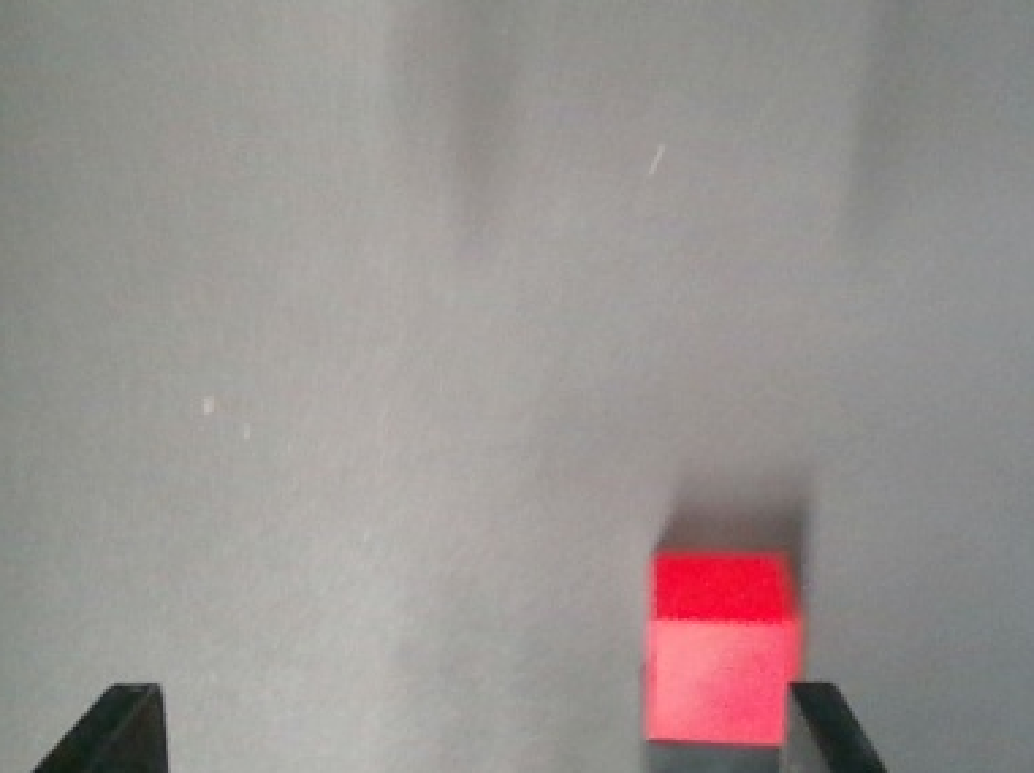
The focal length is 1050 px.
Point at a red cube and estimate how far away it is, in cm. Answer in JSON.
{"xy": [723, 617], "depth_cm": 25.4}
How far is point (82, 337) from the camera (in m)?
0.275
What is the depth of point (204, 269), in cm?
26.9
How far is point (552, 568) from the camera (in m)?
0.285
